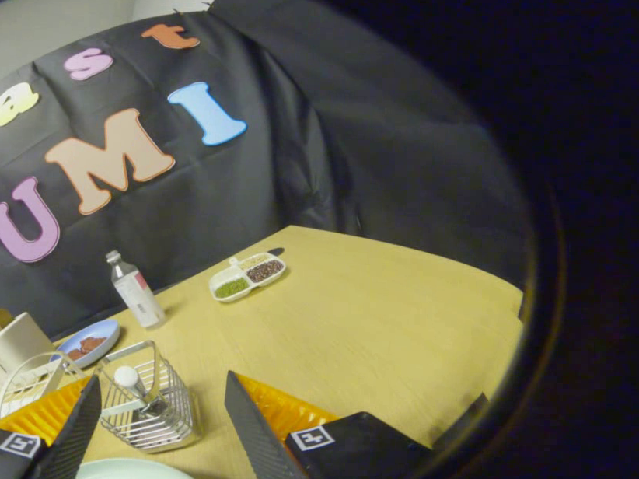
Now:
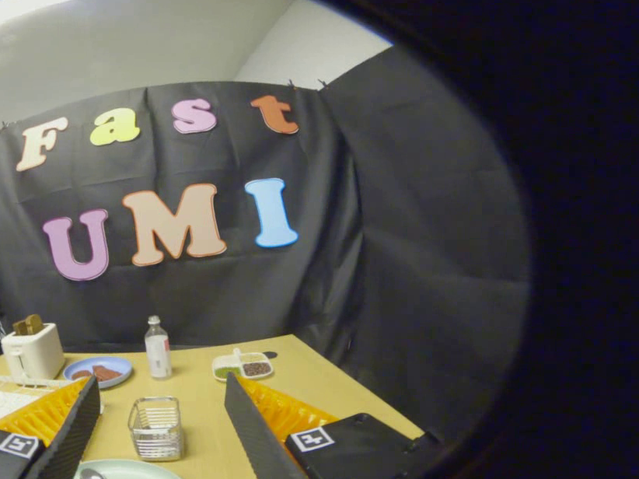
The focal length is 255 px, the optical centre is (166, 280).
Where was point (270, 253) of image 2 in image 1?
[223, 149]
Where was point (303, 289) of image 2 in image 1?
[280, 179]
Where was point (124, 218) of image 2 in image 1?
[54, 174]
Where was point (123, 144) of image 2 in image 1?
[27, 112]
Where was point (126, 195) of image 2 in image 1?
[47, 152]
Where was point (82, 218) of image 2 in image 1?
[15, 194]
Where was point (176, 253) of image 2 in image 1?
[122, 186]
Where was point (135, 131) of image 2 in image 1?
[34, 96]
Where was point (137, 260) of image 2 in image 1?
[84, 209]
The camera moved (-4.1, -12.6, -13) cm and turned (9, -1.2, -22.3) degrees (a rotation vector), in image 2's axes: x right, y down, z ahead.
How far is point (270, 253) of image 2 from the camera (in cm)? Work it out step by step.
Match in image 1: (223, 149)
Lens distortion: too large to triangulate
Estimated depth ~ 85.5 cm
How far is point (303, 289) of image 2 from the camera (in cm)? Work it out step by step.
Match in image 1: (280, 179)
Lens distortion: too large to triangulate
Estimated depth ~ 81.9 cm
